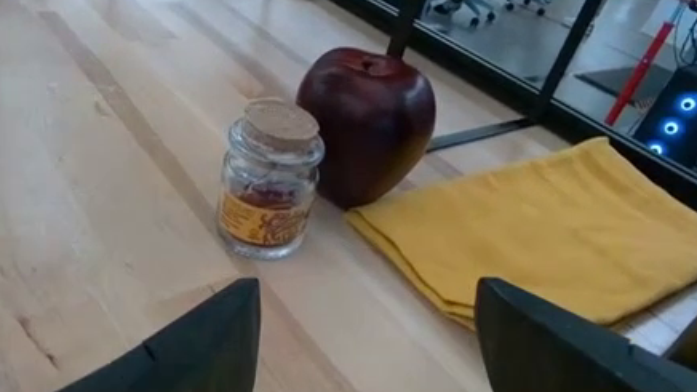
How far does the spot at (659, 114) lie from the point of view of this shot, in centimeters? The depth of the spot at (659, 114) is 245.0 cm.
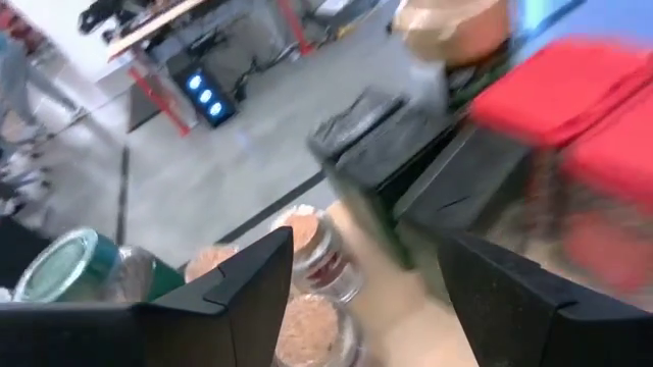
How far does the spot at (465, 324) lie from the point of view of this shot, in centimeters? The depth of the spot at (465, 324) is 8.6 cm.
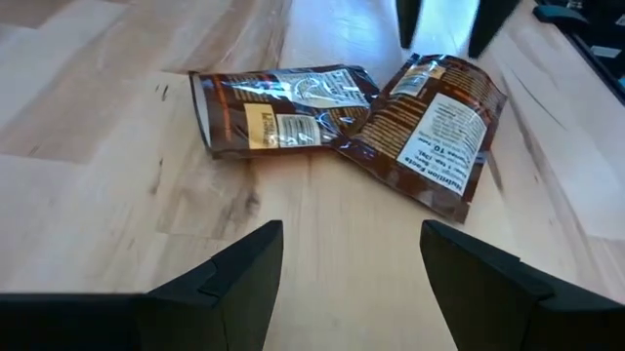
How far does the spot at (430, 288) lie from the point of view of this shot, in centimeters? The depth of the spot at (430, 288) is 14.3 cm.
